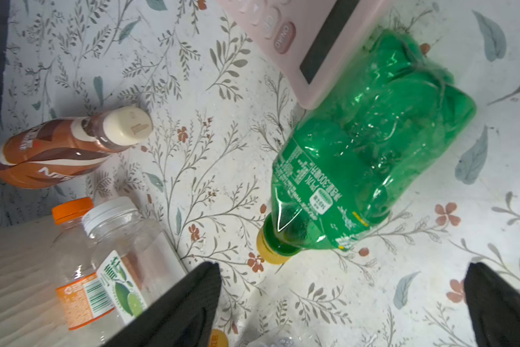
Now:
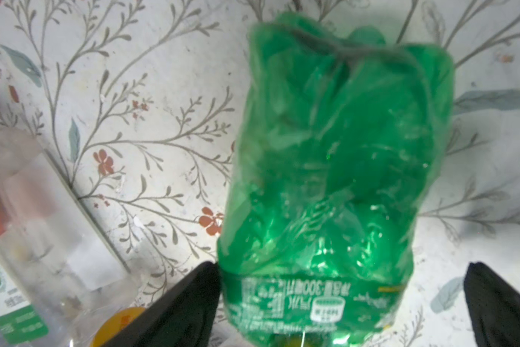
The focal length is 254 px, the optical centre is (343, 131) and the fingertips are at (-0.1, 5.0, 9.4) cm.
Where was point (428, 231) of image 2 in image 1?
[376, 246]
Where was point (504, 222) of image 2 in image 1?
[415, 232]
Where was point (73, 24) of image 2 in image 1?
[179, 155]
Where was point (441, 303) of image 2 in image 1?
[399, 300]
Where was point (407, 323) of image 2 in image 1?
[384, 322]
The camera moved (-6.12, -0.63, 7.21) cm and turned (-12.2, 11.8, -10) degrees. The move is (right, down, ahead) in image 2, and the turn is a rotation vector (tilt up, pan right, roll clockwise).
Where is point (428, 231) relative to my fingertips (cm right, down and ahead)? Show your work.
In image 1: (376, 246)
Lens distortion: small
Without the rotation = (376, 246) rotated by (12.2, -11.8, 10) degrees = (308, 185)
Parallax in x = 308 − 428 = -120 px
Pixels from centre = 308 − 343 = -35 px
Depth = (focal length × move right − pixels from centre × move ahead) ÷ parallax = (254 × (-6.12) − (-35) × 7.21) ÷ (-120) = (-1554.48 − (-252.35)) ÷ (-120) = -1302.13 ÷ (-120) = 10.9 cm
Right of the camera ≈ 3.6 cm
Down from the camera ≈ 4.0 cm
From the fingertips = (right, down, depth) − fingertips = (3.6, 4.0, 10.9) − (-0.1, 5.0, 9.4) = (3.7, -1.0, 1.5) cm
Between the fingers? no
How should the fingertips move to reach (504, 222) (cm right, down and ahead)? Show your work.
In image 1: (415, 232)
Lens distortion: small
Without the rotation = (415, 232) rotated by (12.2, -11.8, 10) degrees = (346, 177)
Parallax in x = 346 − 504 = -158 px
Pixels from centre = 346 − 343 = 3 px
Depth = (focal length × move right − pixels from centre × move ahead) ÷ parallax = (254 × (-6.12) − 3 × 7.21) ÷ (-158) = (-1554.48 − 21.63) ÷ (-158) = -1576.11 ÷ (-158) = 10.0 cm
Right of the camera ≈ 6.3 cm
Down from the camera ≈ 3.3 cm
From the fingertips = (right, down, depth) − fingertips = (6.3, 3.3, 10.0) − (-0.1, 5.0, 9.4) = (6.4, -1.7, 0.6) cm
Between the fingers? no
